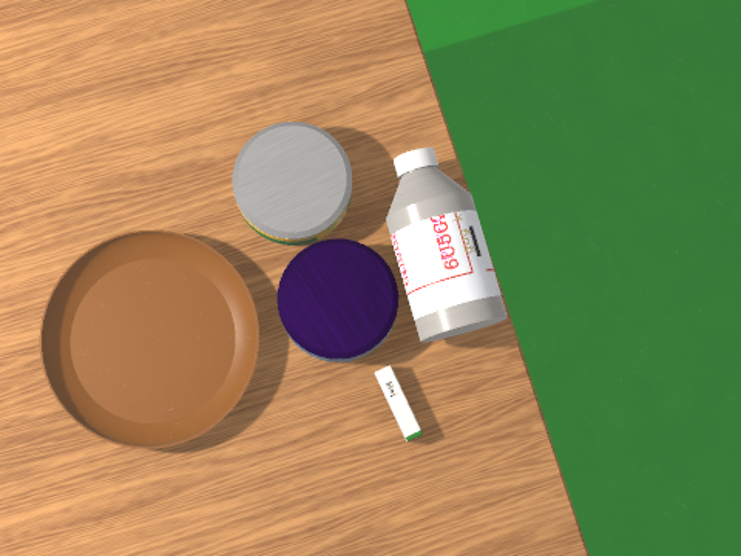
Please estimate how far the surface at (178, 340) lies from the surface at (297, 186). 14.0 centimetres
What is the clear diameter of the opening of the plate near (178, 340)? 15.2 centimetres
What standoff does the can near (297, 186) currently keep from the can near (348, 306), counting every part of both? 0.6 centimetres
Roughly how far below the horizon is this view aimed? 81 degrees
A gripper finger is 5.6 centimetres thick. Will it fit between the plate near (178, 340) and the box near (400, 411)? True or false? true
